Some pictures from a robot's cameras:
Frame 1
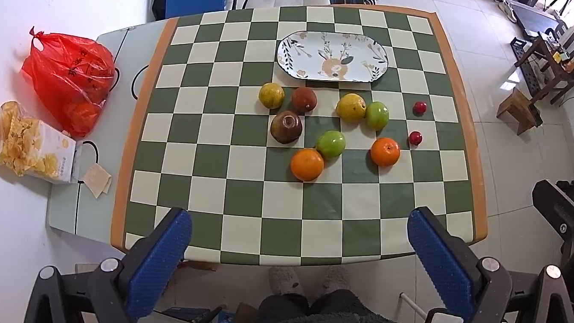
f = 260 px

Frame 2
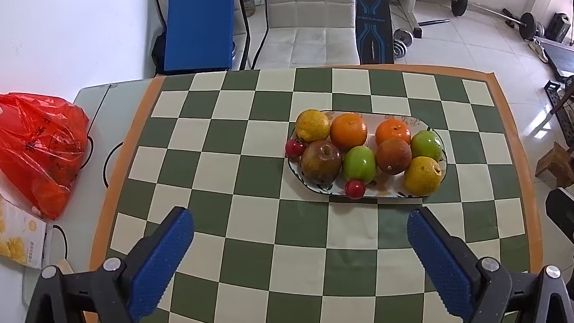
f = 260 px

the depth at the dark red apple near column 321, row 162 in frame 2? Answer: 14.9 in
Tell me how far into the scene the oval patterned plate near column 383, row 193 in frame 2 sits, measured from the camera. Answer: 15.4 in
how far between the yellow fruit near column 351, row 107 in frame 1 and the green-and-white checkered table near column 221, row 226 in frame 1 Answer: 14.4 in
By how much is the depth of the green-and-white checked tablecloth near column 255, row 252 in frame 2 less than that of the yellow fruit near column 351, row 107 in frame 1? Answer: 6.6 in
